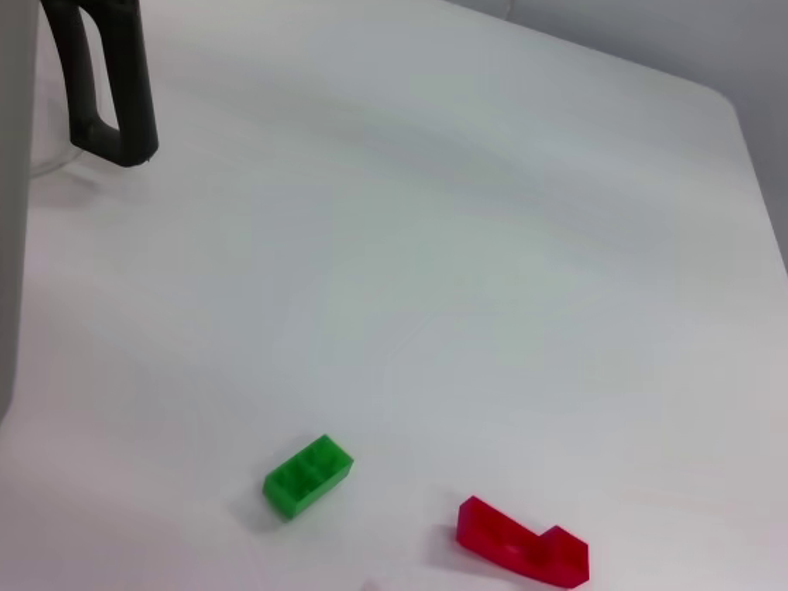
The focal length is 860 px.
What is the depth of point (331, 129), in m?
0.523
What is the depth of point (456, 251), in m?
0.458
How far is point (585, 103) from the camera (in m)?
0.639
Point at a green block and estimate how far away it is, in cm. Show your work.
Pixel: (309, 474)
Edges: (271, 504), (341, 449)
Apparent size = √((341 - 271)² + (504 - 449)²) = 89 px
True size ≈ 3.3 cm
Distance from the camera = focal length × true size / apparent size = 860 × 3.3 / 89 = 31.9 cm
